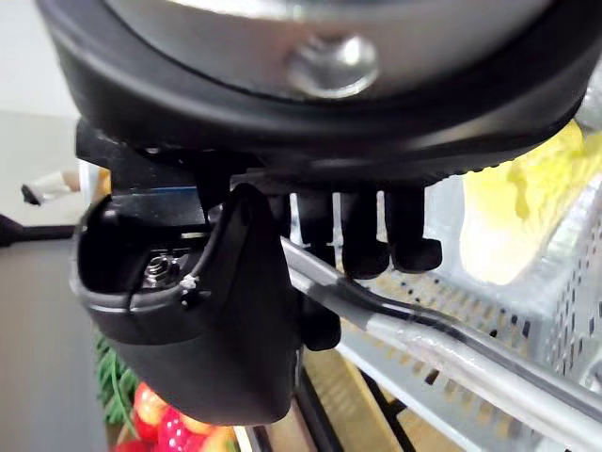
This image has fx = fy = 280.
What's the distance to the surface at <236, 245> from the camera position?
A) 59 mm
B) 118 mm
A) 59 mm
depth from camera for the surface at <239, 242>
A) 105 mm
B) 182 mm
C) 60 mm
C) 60 mm
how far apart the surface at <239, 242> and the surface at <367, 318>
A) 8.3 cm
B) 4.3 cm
B) 4.3 cm
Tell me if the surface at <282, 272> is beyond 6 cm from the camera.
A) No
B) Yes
B) Yes
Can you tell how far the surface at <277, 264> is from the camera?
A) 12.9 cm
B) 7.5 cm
B) 7.5 cm
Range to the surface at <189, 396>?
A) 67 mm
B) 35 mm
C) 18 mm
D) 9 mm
A) 67 mm
